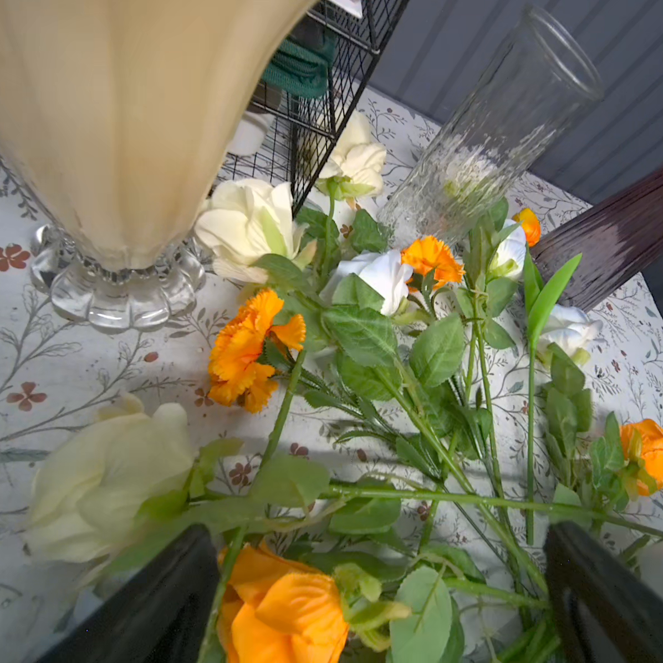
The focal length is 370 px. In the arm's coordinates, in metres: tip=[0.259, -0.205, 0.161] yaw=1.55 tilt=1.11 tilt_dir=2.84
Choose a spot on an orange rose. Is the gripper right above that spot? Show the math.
Orange rose: pixel (282, 608)
Where the gripper would land: (267, 559)
Gap right in the image ≈ 0.004 m
Gap up in the image ≈ -0.017 m
Image right, in the arm's axes = (cos(yaw), sin(yaw)) = (cos(1.55), sin(1.55)) = (0.021, 1.000)
Image up, in the arm's axes = (-sin(yaw), cos(yaw)) = (-1.000, 0.021)
Move = gap right * image right + gap up * image up = 0.004 * (0.021, 1.000) + (-0.017) * (-1.000, 0.021) = (0.017, 0.004) m
Target = tip + move = (0.259, -0.205) + (0.017, 0.004) = (0.276, -0.201) m
Distance to move = sqrt(0.017^2 + 0.004^2) = 0.017 m
Lined up (within 0.02 m)? 0.017 < 0.02, so yes
